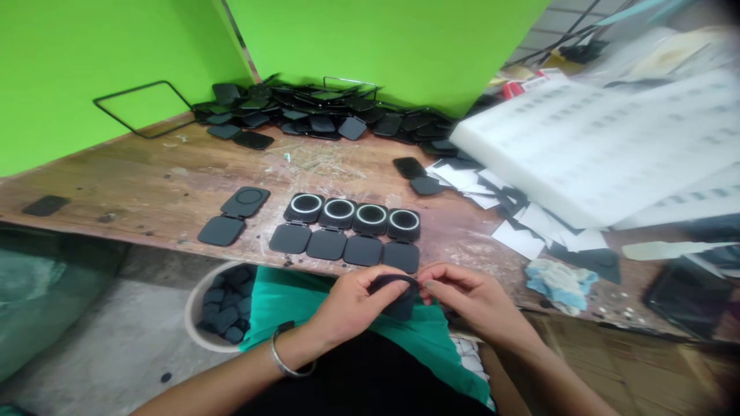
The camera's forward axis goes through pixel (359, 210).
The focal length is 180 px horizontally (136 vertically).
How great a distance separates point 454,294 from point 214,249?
0.343 metres

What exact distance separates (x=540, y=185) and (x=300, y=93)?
57.9 centimetres

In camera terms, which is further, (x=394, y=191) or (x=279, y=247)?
(x=394, y=191)

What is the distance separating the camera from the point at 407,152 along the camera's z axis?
449 millimetres

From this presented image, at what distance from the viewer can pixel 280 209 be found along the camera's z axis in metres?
0.337

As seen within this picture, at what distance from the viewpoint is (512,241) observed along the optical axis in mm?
335

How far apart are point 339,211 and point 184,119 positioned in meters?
0.502

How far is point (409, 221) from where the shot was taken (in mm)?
334

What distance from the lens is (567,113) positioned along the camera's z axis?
1.156 ft

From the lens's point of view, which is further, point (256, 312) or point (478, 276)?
point (256, 312)

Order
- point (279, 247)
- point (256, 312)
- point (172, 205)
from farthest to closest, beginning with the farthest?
point (256, 312) → point (172, 205) → point (279, 247)

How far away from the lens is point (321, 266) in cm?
28.4

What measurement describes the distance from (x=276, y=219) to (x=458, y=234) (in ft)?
1.082

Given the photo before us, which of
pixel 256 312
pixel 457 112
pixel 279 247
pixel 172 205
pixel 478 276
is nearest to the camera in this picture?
pixel 478 276

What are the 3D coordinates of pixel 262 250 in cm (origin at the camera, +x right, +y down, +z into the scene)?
(-15.5, 8.5, 29.4)

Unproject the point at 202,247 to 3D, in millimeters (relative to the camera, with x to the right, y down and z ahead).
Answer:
(-248, 77, 290)

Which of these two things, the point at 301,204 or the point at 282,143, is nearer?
the point at 301,204

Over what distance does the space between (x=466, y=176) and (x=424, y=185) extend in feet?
0.328

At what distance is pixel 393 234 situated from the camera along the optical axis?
1.035 feet

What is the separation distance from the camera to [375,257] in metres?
0.295

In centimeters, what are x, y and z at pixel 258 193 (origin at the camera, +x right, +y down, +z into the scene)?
(-18.9, -4.3, 34.6)

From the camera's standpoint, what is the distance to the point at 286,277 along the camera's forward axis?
41.1cm

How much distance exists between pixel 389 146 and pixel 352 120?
121 mm
